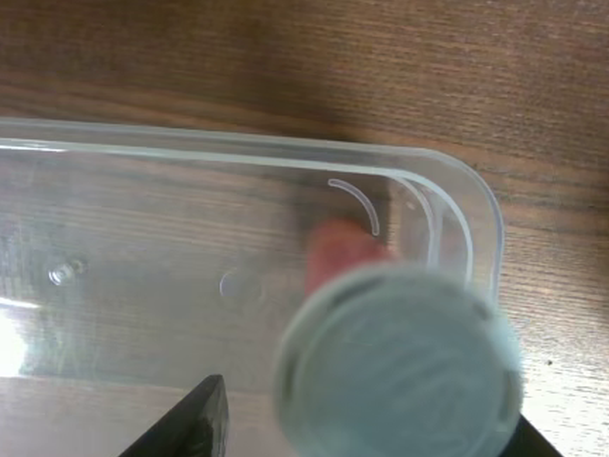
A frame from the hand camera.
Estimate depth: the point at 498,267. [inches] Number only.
7.7
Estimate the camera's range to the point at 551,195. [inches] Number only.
7.4
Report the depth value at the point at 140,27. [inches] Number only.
7.5
